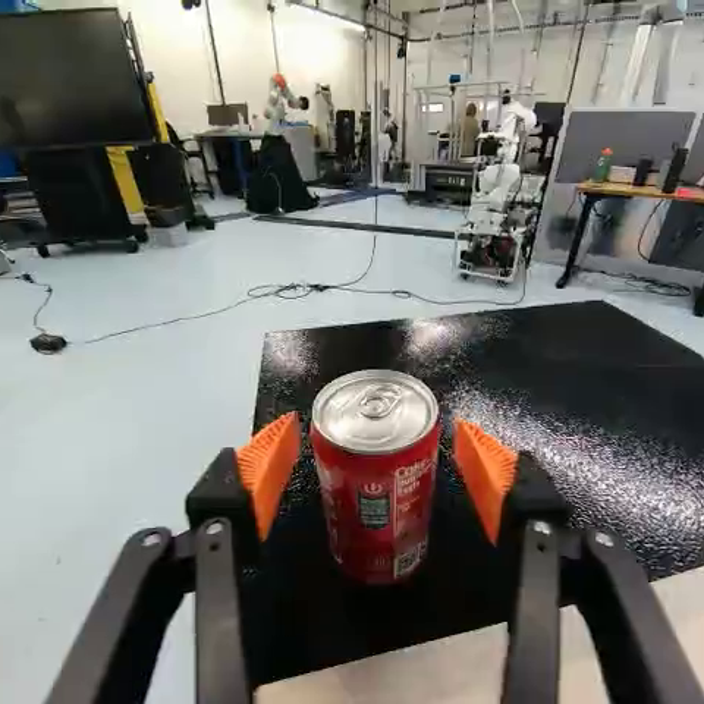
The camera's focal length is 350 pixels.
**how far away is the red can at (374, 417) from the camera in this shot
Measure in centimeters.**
16.7

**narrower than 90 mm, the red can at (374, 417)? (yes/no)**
Yes

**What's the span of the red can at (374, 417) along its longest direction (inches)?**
4.8

